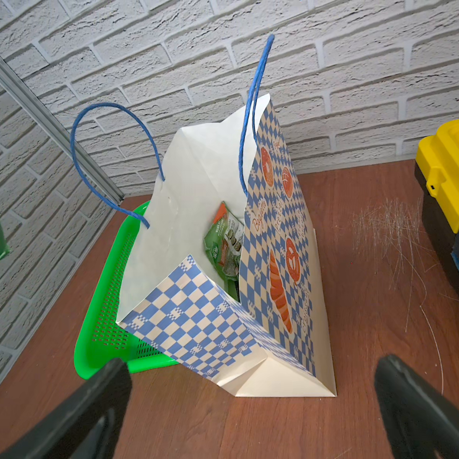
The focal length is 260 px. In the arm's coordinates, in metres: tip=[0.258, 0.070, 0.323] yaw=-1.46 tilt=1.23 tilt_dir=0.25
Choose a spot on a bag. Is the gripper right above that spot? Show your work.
Bag: at (253, 365)
Spot straight below the gripper: (350, 447)
Offset right in the picture ~ -0.095 m
Offset up in the picture ~ 0.072 m
Picture right, in the arm's axes = (cos(yaw), sin(yaw)) = (cos(-1.46), sin(-1.46)) = (0.111, -0.994)
Picture up, in the arm's axes = (-sin(yaw), cos(yaw)) = (0.994, 0.111)
Move = offset right * picture right + offset up * picture up = -0.095 * (0.111, -0.994) + 0.072 * (0.994, 0.111) = (0.061, 0.102) m
Goal = tip + move = (0.258, 0.070) + (0.061, 0.102) = (0.319, 0.172) m
Length of the move = sqrt(0.061**2 + 0.102**2) = 0.119 m
Lined up (within 0.02 m)? 0.119 >= 0.02, so no
